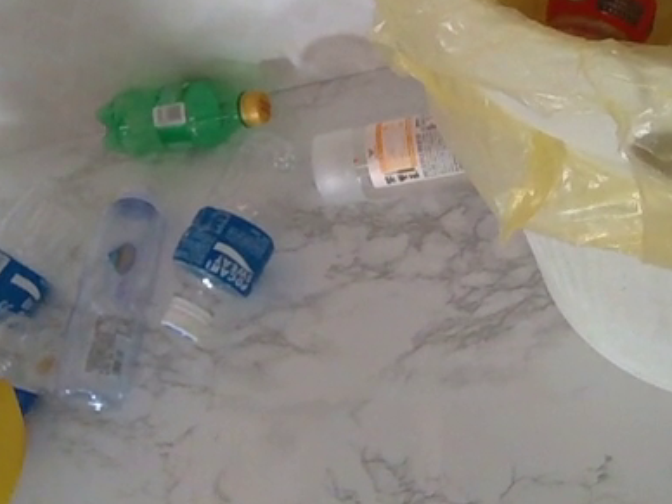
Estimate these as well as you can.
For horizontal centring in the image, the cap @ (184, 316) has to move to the right.
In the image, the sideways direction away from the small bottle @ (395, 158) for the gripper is left.
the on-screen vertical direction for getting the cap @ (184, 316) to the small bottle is up
